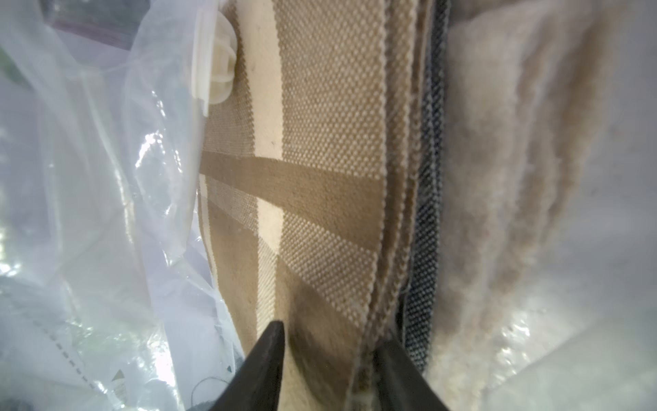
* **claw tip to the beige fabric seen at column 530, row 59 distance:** 10.6 cm
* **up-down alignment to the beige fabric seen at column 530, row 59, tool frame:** up by 9.2 cm
